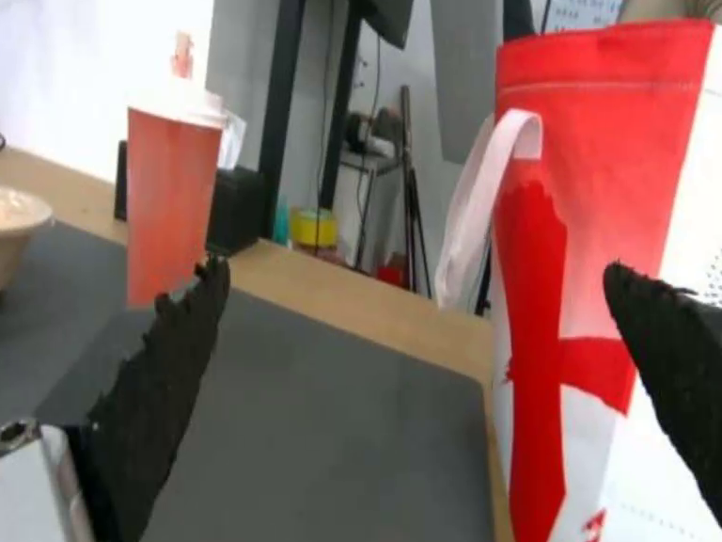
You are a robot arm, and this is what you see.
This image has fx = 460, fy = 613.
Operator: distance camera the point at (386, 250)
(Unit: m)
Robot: It's roughly 2.97 metres from the lens.
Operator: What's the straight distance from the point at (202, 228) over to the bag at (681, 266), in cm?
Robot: Best guess: 38 centimetres.
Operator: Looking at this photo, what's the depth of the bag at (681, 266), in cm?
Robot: Depth: 21 centimetres.
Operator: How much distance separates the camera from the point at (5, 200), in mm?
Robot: 499 millimetres, roughly.
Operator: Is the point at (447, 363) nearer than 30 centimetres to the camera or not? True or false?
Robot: False
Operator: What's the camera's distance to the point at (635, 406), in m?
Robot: It's roughly 0.22 metres from the lens.
